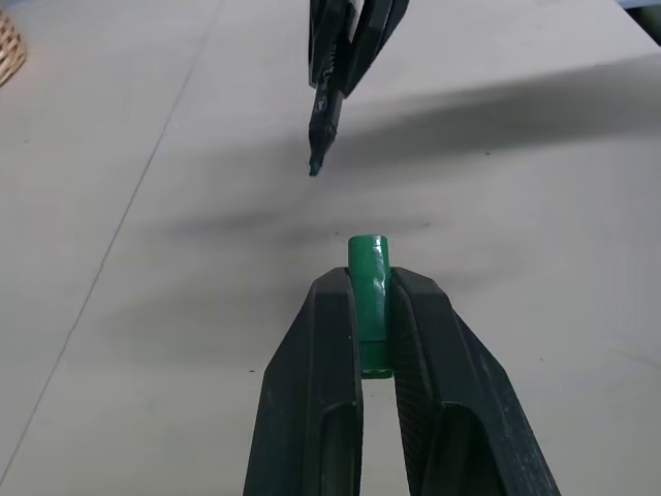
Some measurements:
Q: How long would a straight line from the green cap at (368,271) to point (358,254) be?
A: 0.5 cm
Q: Depth estimate for the green cap at (368,271), please.
1) 13.3 cm
2) 18.6 cm
3) 9.5 cm
4) 6.7 cm
A: 3
Q: Tell me the distance from the viewpoint to point (458,109).
1) 27.5 cm
2) 41.0 cm
3) 18.4 cm
A: 1
Q: What's the camera's distance to point (385,287)?
1) 6.2 cm
2) 9.4 cm
A: 2
Q: Need depth of point (311,368) from the camera.
1) 3.4 cm
2) 6.4 cm
A: 2
Q: How far into the scene is point (381,29), counting from the camera?
1) 7.8 cm
2) 16.2 cm
A: 2
Q: What's the z-distance of point (265,213) from the camera?
1) 24.4 cm
2) 14.6 cm
3) 40.6 cm
4) 8.8 cm
A: 1
